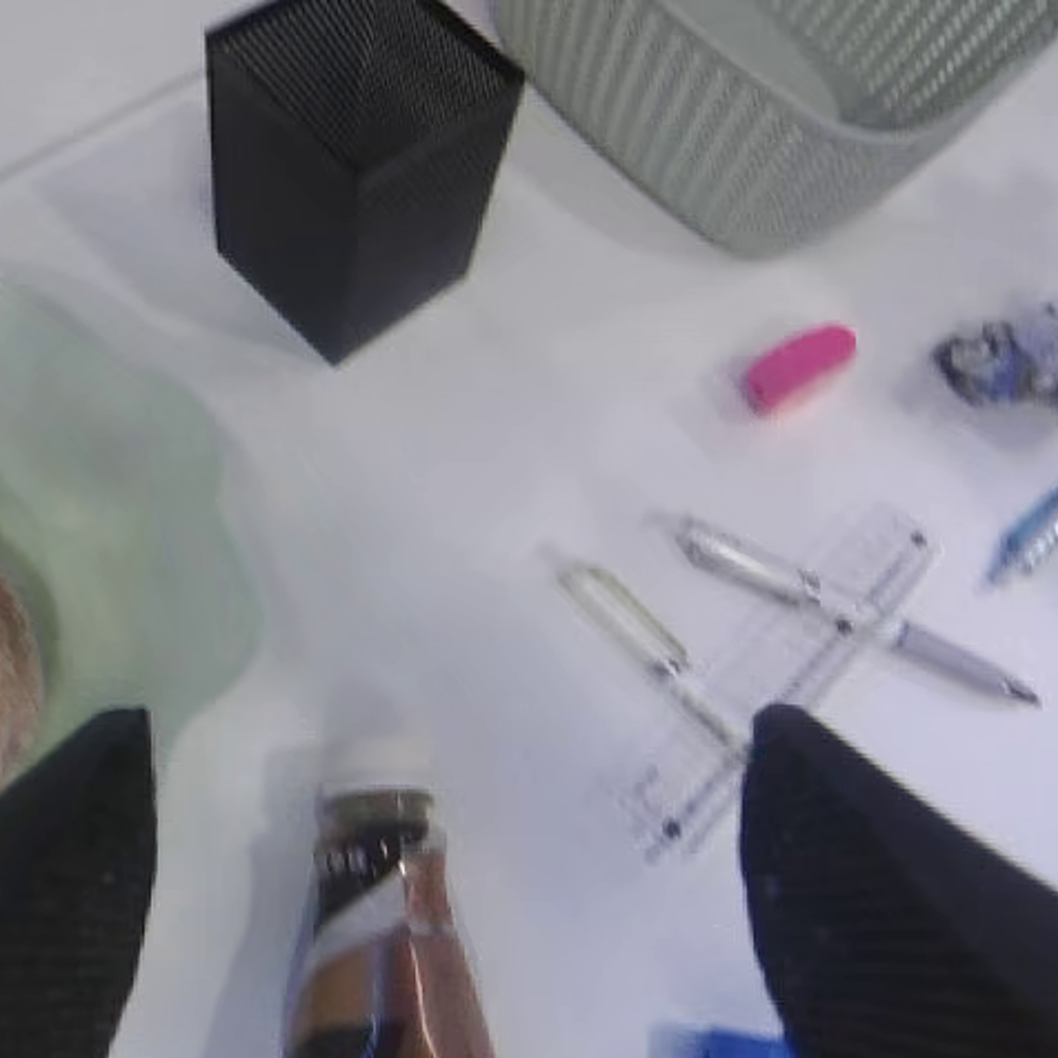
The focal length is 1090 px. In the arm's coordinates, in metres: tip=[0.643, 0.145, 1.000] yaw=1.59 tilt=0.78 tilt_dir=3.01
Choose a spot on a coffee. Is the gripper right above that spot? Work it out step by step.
Coffee: pixel (385, 936)
Going straight down, the gripper lands at: (331, 887)
Gap right in the image: about 0.014 m
Gap up in the image: about -0.012 m
Image right, in the arm's axes = (cos(yaw), sin(yaw)) = (cos(1.59), sin(1.59)) = (-0.019, 1.000)
Image up, in the arm's axes = (-sin(yaw), cos(yaw)) = (-1.000, -0.019)
Move = gap right * image right + gap up * image up = 0.014 * (-0.019, 1.000) + (-0.012) * (-1.000, -0.019) = (0.012, 0.014) m
New position = tip + move = (0.643, 0.145) + (0.012, 0.014) = (0.655, 0.159) m
Distance to move = sqrt(0.012^2 + 0.014^2) = 0.018 m
Lined up (within 0.02 m)? 0.018 < 0.02, so yes
